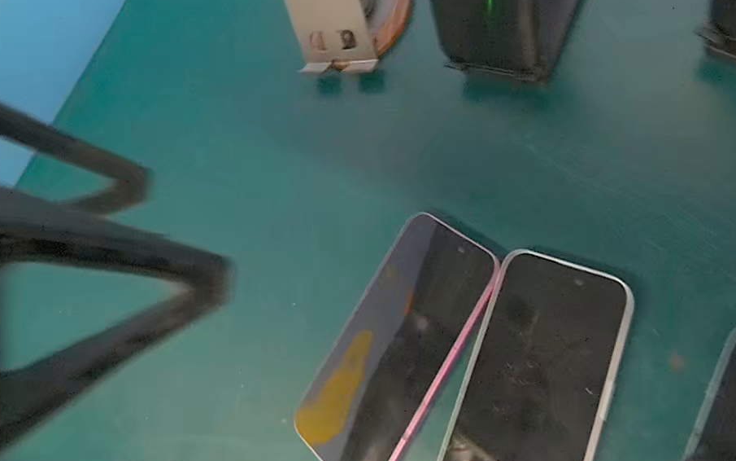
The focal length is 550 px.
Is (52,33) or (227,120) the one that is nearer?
(227,120)

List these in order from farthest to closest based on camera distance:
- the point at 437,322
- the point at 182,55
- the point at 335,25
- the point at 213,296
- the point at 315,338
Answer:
the point at 182,55
the point at 335,25
the point at 315,338
the point at 437,322
the point at 213,296

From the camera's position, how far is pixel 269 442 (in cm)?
36.1

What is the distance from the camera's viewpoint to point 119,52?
2.128ft

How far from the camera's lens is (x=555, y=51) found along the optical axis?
0.34m

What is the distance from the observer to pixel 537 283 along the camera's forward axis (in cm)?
30.3

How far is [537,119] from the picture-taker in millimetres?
342

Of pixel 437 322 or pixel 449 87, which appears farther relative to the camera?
pixel 449 87

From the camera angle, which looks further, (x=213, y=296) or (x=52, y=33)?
(x=52, y=33)

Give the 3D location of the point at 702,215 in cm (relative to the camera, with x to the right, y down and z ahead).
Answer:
(17.6, -0.8, 27.3)

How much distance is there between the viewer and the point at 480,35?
0.33 m

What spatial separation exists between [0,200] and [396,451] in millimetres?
241

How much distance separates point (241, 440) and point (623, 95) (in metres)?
0.32

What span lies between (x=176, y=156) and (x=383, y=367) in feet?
0.97

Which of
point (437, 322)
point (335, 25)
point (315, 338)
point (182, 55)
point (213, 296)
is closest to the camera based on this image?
point (213, 296)

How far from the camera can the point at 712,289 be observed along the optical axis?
0.26m

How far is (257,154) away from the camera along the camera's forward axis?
0.46 meters

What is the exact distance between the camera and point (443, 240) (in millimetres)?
344

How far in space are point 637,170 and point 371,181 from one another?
0.18 metres

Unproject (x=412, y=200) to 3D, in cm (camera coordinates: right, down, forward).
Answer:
(3.2, -2.0, 36.9)

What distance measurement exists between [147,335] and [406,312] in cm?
20.0

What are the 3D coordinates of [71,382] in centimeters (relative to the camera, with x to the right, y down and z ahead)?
(-7.3, 3.5, 14.5)

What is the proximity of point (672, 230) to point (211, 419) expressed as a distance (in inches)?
12.32
